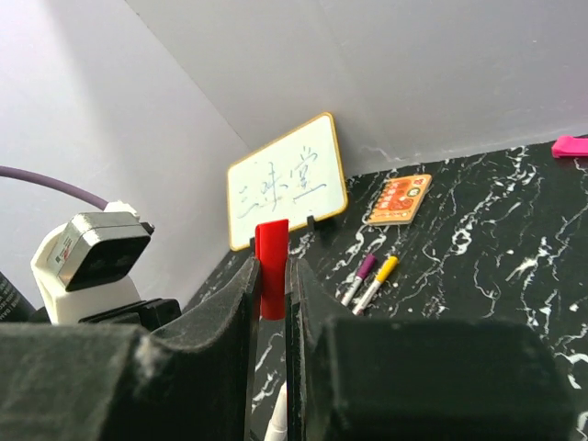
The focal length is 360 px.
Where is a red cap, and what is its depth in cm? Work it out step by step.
Position in the image: (272, 233)
Opposite edges: (271, 222), (271, 319)
Size in the image = 319 − 222 = 97 px
Actual size ≈ 3.8 cm
Distance = focal length × actual size ÷ size in the image = 360 × 3.8 ÷ 97 = 14.1 cm
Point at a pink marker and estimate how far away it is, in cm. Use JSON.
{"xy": [568, 146], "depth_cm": 43.3}
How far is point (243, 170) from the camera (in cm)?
81.8
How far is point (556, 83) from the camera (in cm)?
44.6
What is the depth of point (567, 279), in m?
0.33
